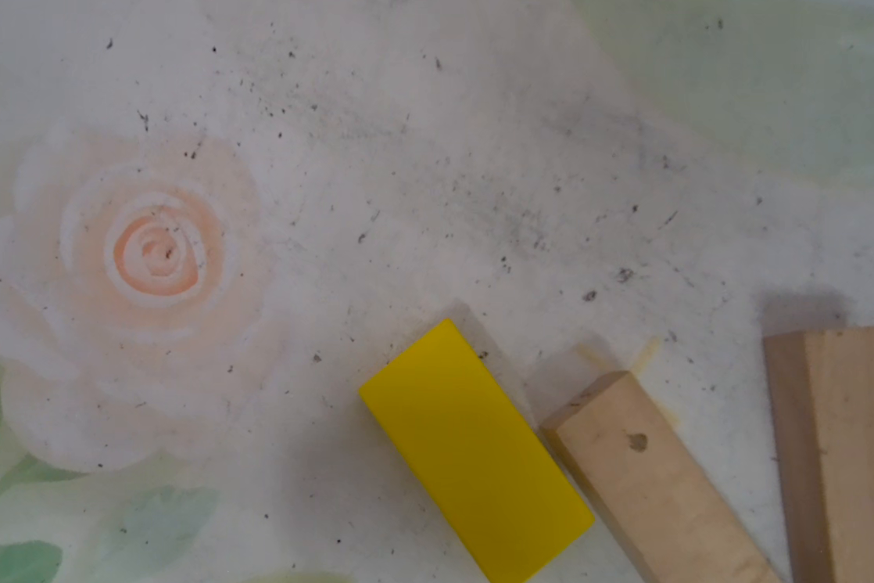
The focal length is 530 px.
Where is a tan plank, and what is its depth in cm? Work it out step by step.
Position in the image: (684, 539)
Opposite edges: (636, 567), (727, 503)
Size in the image = √((727 - 636)² + (567 - 503)²) = 111 px
Real size ≈ 2.7 cm
Depth = focal length · real size / size in the image = 530 · 2.7 / 111 = 12.9 cm
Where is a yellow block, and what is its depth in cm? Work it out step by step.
Position in the image: (507, 500)
Opposite edges: (428, 491), (525, 421)
Size in the image = √((525 - 428)² + (491 - 421)²) = 120 px
Real size ≈ 3.0 cm
Depth = focal length · real size / size in the image = 530 · 3.0 / 120 = 13.2 cm
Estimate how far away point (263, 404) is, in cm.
15.0
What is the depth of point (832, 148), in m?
0.15
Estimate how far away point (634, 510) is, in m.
0.13
